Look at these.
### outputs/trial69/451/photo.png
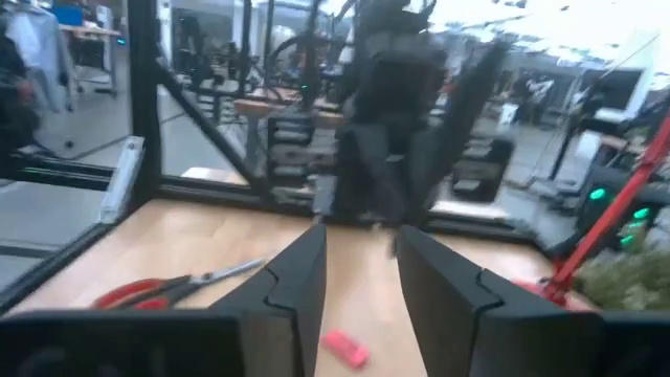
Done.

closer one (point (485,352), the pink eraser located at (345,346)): point (485,352)
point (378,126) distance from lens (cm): 23.9
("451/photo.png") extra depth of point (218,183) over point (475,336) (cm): 58.7
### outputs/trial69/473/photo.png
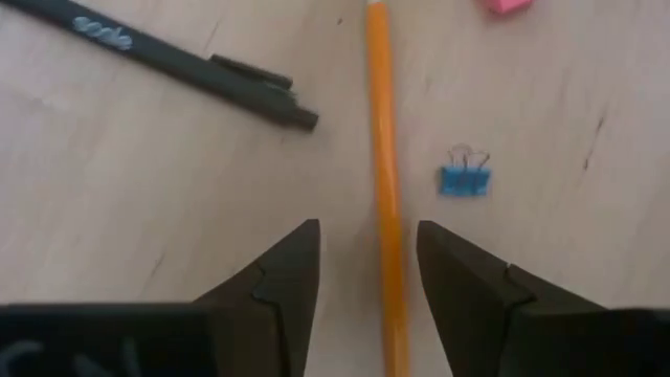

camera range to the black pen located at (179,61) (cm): 10.5
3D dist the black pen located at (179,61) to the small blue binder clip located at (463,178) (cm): 9.8
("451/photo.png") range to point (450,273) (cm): 7.2
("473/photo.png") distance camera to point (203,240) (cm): 10.9
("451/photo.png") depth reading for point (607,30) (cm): 353.3
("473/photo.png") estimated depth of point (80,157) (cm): 10.8
